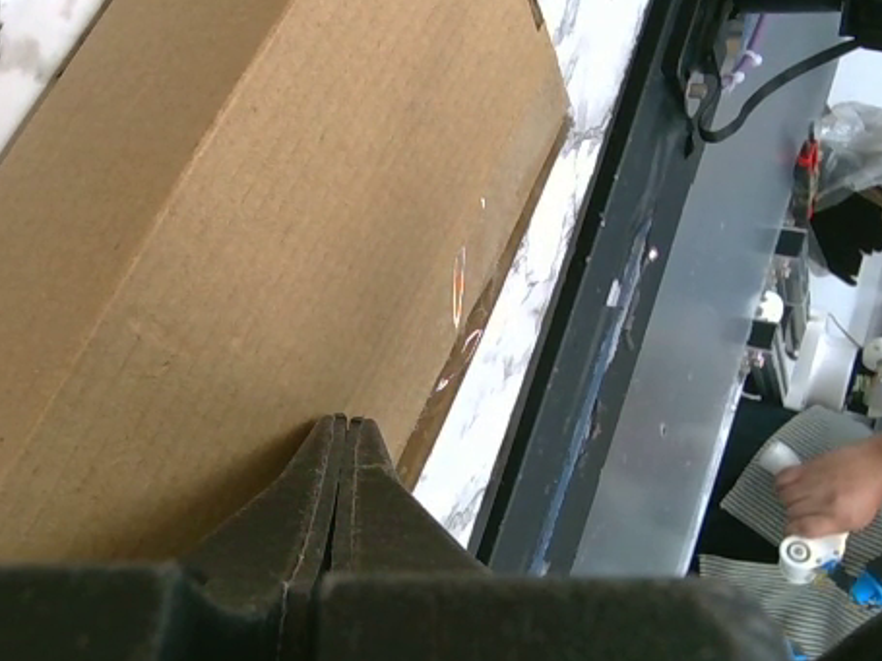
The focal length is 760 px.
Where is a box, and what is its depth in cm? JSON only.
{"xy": [237, 237], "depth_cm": 11.6}
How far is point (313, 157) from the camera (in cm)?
12.6
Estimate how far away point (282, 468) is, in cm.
13.7
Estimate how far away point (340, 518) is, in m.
0.094
